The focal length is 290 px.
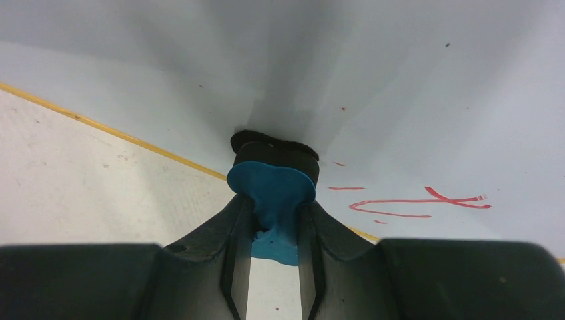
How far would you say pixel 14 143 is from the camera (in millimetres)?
161

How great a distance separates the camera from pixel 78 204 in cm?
18.3

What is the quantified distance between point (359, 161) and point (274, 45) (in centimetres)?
9.7

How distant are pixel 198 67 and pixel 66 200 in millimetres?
120

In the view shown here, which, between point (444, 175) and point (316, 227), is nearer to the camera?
point (316, 227)

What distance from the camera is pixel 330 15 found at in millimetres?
161

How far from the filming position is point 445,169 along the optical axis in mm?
221

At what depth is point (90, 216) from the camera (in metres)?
0.188

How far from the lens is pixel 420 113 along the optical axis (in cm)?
19.7

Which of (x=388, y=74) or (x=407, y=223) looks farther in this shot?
(x=407, y=223)

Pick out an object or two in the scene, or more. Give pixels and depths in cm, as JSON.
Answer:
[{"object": "blue eraser", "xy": [274, 193], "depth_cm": 11.3}]

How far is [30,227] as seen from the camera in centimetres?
18.4

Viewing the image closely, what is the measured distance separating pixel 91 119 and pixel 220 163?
77 millimetres

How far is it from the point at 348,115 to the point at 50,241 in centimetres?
21.5

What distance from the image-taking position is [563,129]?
22.3 centimetres

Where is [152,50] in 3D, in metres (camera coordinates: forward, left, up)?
(0.153, 0.068, 0.058)

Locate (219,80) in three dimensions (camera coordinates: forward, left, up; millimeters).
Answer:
(165, 35, 45)

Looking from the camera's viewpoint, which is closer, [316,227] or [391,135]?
[316,227]
